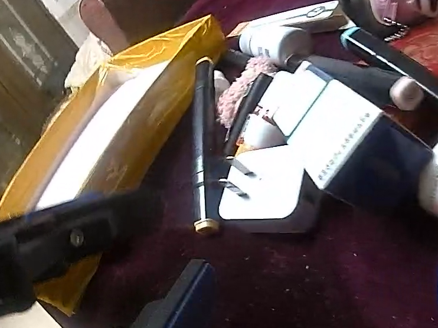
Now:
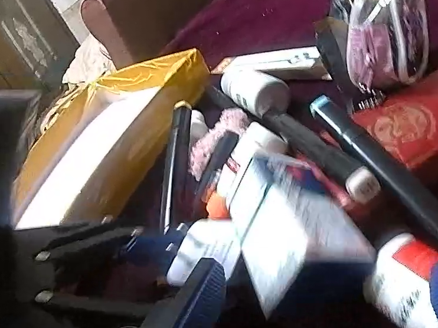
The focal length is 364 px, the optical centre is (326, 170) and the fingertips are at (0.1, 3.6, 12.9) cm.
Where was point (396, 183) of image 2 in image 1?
[436, 93]
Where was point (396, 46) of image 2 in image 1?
out of view
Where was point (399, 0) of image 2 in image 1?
out of view
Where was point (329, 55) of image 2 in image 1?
out of view
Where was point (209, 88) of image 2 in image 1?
[225, 52]
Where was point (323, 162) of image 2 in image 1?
[361, 82]
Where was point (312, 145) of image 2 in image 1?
[346, 72]
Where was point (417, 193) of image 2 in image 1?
out of view
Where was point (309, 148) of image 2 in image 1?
[344, 75]
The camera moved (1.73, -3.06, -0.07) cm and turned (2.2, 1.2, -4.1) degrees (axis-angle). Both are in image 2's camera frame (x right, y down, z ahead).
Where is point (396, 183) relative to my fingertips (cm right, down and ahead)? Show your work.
In image 1: (436, 93)
Lens distortion: small
With the camera's turn undone = (436, 93) rotated by (-2.2, -1.2, 4.1) degrees = (432, 116)
Shift in y = 116 - 183 = -67 px
Pixels from centre = 116 - 170 = -54 px
Depth = (focal length * move down - pixels from centre * move ahead) / shift = (364 * (-3.06) - (-54) * (-0.07)) / (-67) = (-1113.84 - 3.78) / (-67) = -1117.62 / (-67) = 16.7 cm
Right of the camera = (x - centre x) * depth / focal length = (396 - 326) * 16.7 / 364 = 3.2 cm
Down from the camera = (y - centre y) * depth / focal length = (183 - 170) * 16.7 / 364 = 0.6 cm
Offset = (right, down, depth) - fingertips = (3.2, 0.6, 16.7) - (0.1, 3.6, 12.9) = (3.1, -3.0, 3.8) cm
If I closed now, would that point be between the fingertips? no
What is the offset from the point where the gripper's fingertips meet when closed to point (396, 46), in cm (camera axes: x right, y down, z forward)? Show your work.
In image 1: out of view, so can't triangulate
Depth by eye ≈ 18.9 cm
Right of the camera ≈ 3.9 cm
Down from the camera ≈ -6.8 cm
Offset = (right, down, depth) - fingertips = (3.9, -6.8, 18.9) - (0.1, 3.6, 12.9) = (3.8, -10.4, 6.0) cm
If I closed now, would that point be between the fingertips? no
